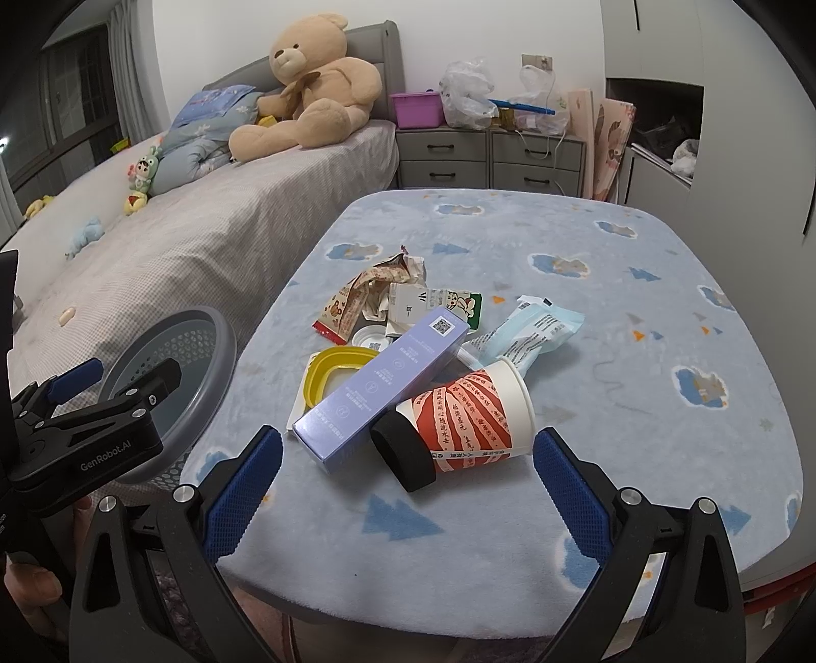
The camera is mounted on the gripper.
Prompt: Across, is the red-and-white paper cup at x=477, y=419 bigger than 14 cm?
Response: No.

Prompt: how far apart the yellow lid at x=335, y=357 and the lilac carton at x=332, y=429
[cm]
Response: 11.3 cm.

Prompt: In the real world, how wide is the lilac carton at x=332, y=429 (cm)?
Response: 3.4 cm.

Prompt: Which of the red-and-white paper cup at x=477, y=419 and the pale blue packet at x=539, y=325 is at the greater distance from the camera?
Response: The pale blue packet.

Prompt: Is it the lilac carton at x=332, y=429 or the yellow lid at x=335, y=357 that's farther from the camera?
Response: The yellow lid.

